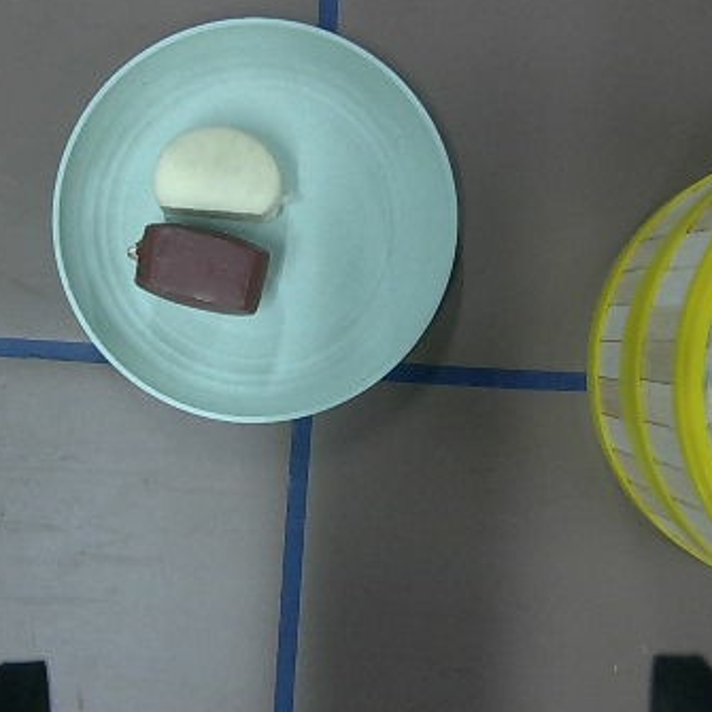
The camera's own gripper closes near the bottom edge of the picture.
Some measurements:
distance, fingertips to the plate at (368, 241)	36.7 cm.
